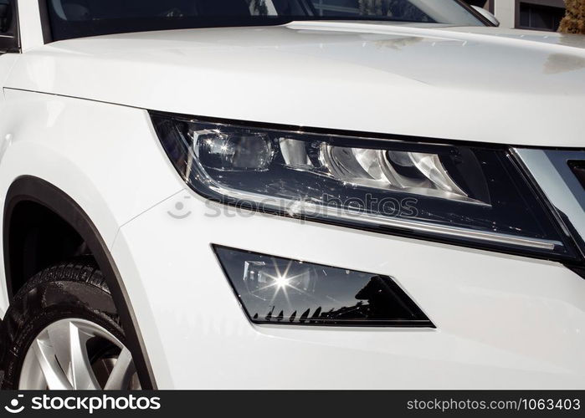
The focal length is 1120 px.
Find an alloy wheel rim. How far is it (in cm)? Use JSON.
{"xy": [77, 359], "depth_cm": 240.4}
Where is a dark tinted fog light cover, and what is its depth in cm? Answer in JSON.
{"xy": [315, 293], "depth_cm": 192.5}
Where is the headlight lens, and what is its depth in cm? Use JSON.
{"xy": [366, 183], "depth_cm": 197.7}
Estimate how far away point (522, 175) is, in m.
1.881
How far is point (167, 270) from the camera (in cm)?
198.6
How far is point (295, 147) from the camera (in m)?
2.011
